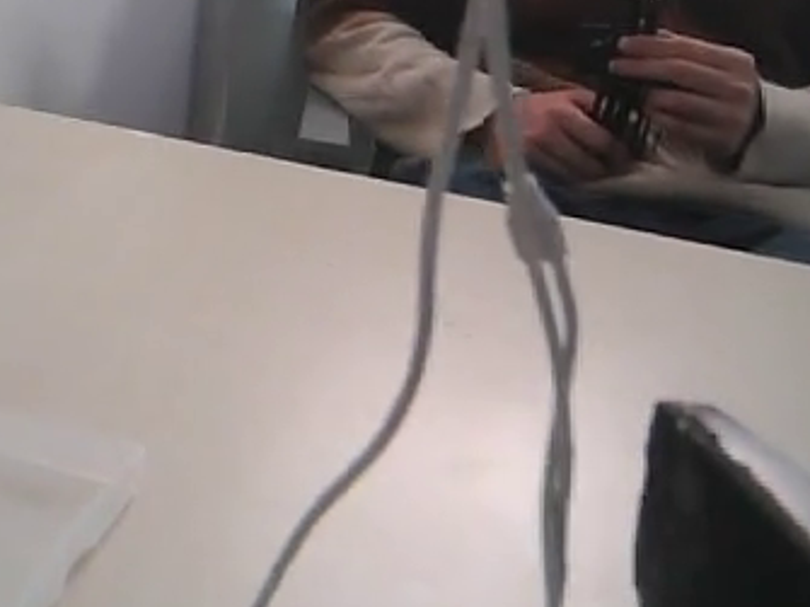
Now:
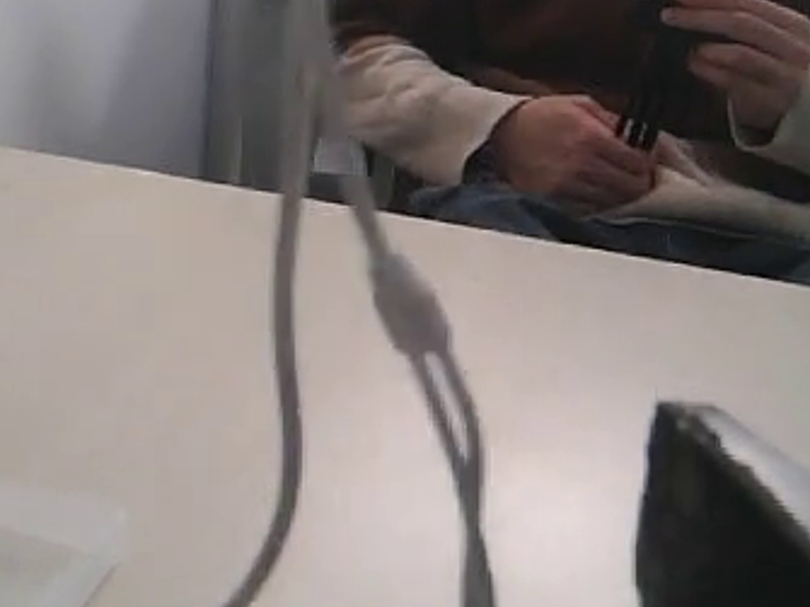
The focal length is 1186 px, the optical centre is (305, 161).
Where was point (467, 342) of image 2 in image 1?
[458, 303]
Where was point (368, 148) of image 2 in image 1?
[355, 119]
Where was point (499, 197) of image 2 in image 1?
[483, 168]
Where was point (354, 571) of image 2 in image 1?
[356, 509]
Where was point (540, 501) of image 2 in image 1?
[527, 451]
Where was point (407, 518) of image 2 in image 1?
[404, 463]
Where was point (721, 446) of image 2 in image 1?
on the gripper
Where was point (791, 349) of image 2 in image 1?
[762, 319]
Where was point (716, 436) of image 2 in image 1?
on the gripper
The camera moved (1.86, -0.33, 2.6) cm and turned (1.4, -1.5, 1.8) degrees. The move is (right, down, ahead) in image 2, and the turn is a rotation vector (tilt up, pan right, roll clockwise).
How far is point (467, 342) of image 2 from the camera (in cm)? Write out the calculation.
Same point in image 1: (458, 303)
Lens distortion: small
With the camera's turn undone = (458, 303) rotated by (-1.4, 1.5, -1.8) degrees = (495, 328)
Shift in x = 495 - 467 = 28 px
Pixels from centre = 495 - 305 = 190 px
Depth = (focal length × move right - pixels from centre × move ahead) / shift = (1186 × 1.86 - 190 × 2.6) / 28 = (2205.96 - 494) / 28 = 1711.96 / 28 = 61.1 cm
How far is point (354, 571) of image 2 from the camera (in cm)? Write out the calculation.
Same point in image 1: (356, 509)
Lens distortion: small
With the camera's turn undone = (356, 509) rotated by (-1.4, 1.5, -1.8) degrees = (399, 539)
Shift in x = 399 - 354 = 45 px
Pixels from centre = 399 - 305 = 94 px
Depth = (focal length × move right - pixels from centre × move ahead) / shift = (1186 × 1.86 - 94 × 2.6) / 45 = (2205.96 - 244.4) / 45 = 1961.56 / 45 = 43.6 cm
